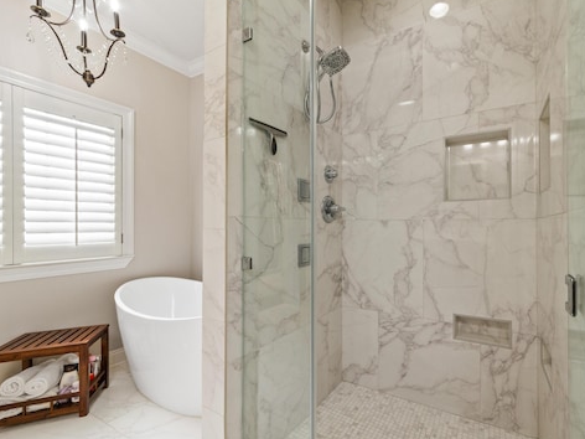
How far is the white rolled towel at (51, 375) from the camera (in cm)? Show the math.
Endpoints: (28, 396), (75, 353)
True span ≈ 36.8 cm
Span in the image = √((75 − 28)² + (396 − 353)²) = 64 px
Focal length ≈ 280 px
Depth = focal length × true span ÷ span in the image = 280 × 36.8 ÷ 64 = 161.0 cm
